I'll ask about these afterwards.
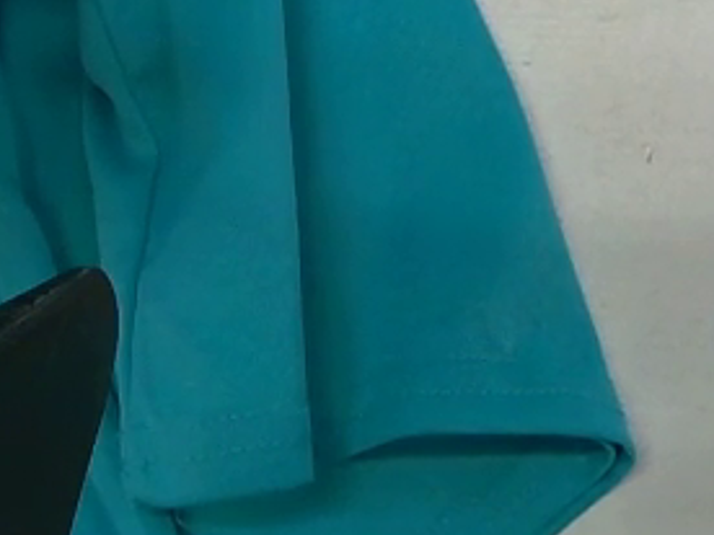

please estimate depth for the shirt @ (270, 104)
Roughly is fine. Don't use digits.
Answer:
twenty-seven centimetres
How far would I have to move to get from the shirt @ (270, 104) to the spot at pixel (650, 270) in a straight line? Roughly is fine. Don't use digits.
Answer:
eleven centimetres
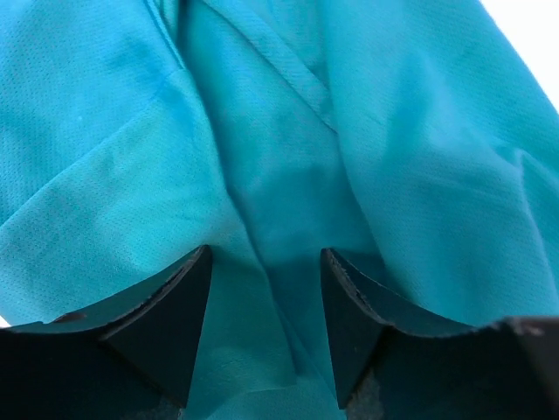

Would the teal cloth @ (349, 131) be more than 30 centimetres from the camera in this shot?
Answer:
no
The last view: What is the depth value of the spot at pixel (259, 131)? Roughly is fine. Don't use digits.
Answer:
fifteen centimetres
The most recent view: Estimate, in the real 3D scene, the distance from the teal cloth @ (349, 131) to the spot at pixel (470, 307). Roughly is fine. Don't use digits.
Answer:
eight centimetres
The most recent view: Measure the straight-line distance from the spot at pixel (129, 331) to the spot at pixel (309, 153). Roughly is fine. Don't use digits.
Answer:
ten centimetres
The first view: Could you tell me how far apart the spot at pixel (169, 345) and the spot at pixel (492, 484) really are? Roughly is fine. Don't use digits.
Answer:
nine centimetres
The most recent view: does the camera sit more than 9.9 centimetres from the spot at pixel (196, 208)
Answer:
yes
